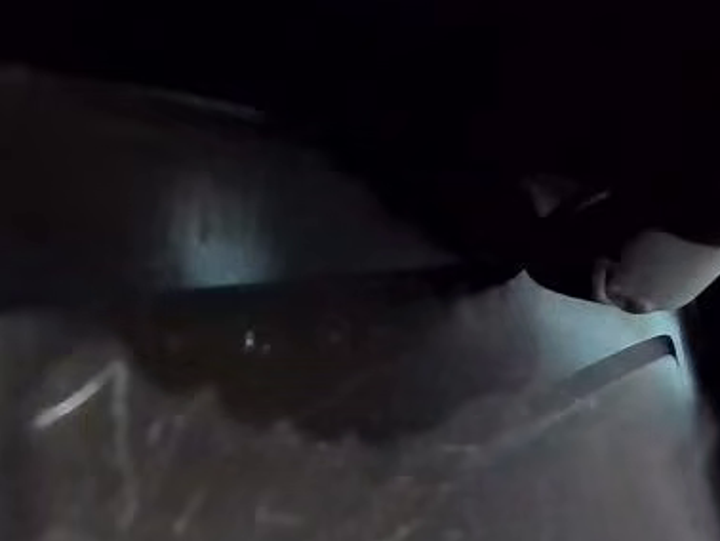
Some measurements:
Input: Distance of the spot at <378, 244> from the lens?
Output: approx. 9.0 cm
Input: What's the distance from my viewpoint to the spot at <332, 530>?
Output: approx. 7.1 cm
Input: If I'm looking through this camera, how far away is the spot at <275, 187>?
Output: approx. 7.8 cm
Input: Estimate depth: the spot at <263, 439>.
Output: approx. 6.8 cm
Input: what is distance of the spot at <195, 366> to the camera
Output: approx. 6.5 cm
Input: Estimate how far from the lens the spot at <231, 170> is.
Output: approx. 7.4 cm
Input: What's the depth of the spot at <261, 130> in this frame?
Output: approx. 7.9 cm
